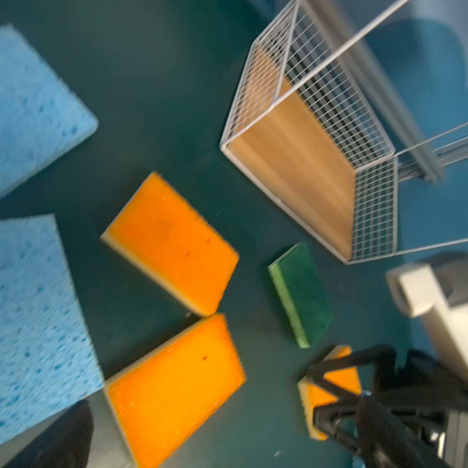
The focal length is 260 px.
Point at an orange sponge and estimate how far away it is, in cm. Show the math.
Pixel: (158, 233)
Edges: (126, 204), (227, 283)
Apparent size = sqrt((227 - 126)**2 + (283 - 204)**2) = 128 px
Physical size ~ 11.4 cm
Depth = focal length * physical size / apparent size = 260 * 11.4 / 128 = 23.2 cm
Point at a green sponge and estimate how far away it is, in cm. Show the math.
Pixel: (293, 272)
Edges: (285, 252), (319, 339)
Apparent size = sqrt((319 - 285)**2 + (339 - 252)**2) = 93 px
Physical size ~ 11.8 cm
Depth = focal length * physical size / apparent size = 260 * 11.8 / 93 = 33.0 cm
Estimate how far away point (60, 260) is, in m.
0.18
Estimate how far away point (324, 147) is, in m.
0.44
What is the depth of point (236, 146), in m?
0.30
